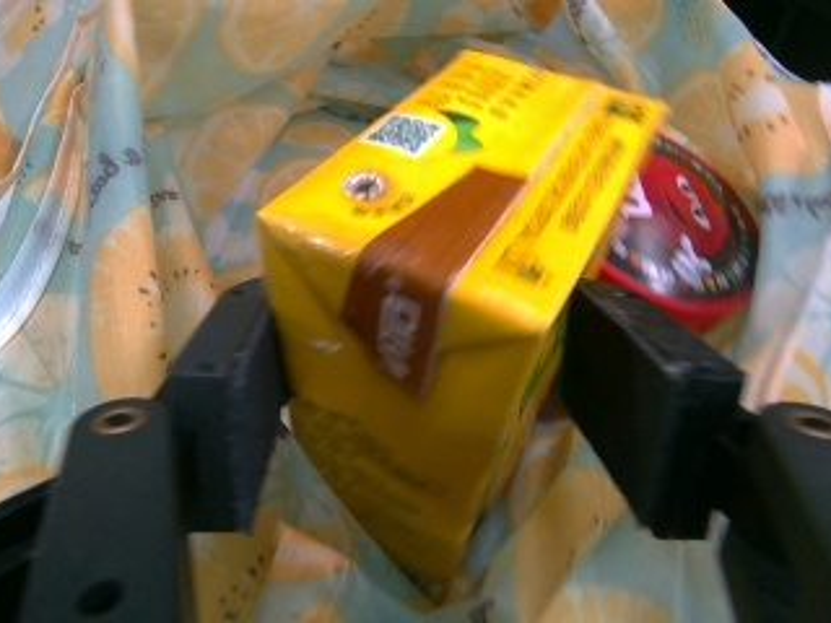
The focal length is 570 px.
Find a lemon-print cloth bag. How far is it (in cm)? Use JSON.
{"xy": [53, 260], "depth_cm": 11.9}
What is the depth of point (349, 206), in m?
0.07
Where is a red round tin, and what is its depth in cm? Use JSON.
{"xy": [689, 221], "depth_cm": 14.6}
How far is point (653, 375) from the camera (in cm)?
7.2
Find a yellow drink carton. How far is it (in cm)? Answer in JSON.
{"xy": [442, 260], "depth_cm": 6.8}
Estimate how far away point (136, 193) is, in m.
0.10
